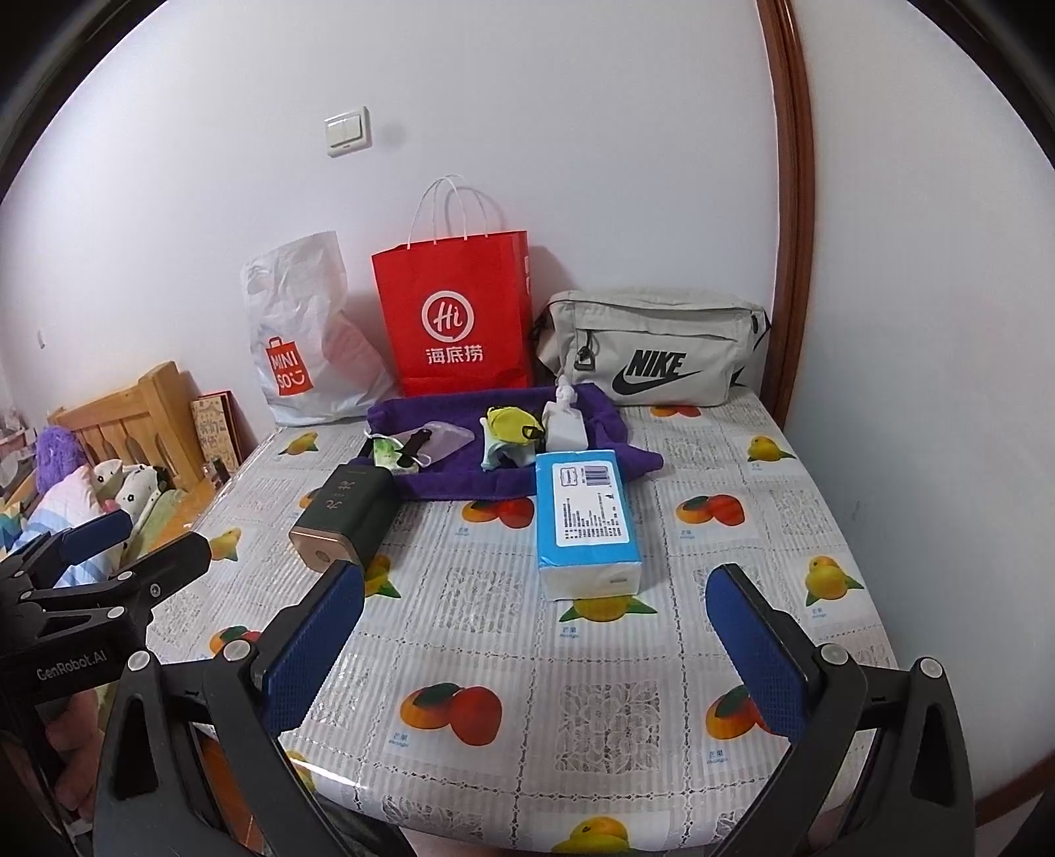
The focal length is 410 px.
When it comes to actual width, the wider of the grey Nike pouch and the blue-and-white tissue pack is the grey Nike pouch.
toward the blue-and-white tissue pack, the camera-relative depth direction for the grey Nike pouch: closer
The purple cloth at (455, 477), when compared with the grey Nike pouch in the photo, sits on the left.
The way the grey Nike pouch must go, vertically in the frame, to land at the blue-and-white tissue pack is down.
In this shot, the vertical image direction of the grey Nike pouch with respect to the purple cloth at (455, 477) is up.
